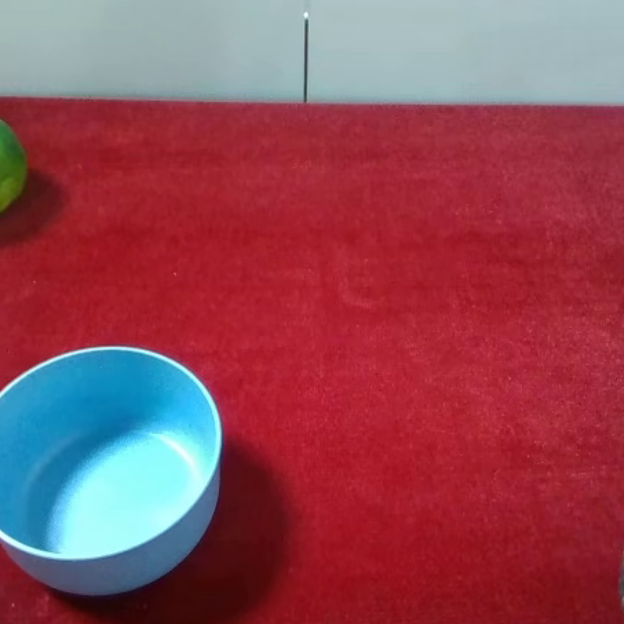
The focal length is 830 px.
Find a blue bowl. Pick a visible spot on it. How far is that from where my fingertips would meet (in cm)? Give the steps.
Where the fingertips would meet: pixel (310, 543), depth ~ 12.0 cm
Blue bowl: pixel (92, 456), depth ~ 43.5 cm
Ahead = object depth - fingertip depth = 43.5 - 12.0 = 31.5 cm
Right of the fingertips ~ -10.2 cm
Down from the fingertips ~ 3.6 cm
Straight-line distance = sqrt(ahead**2 + right**2 + down**2) = sqrt(31.5**2 + (-10.2)**2 + 3.6**2) = 33.3 cm
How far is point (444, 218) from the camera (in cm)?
57.1
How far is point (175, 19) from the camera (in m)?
0.62
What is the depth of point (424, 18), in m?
0.62
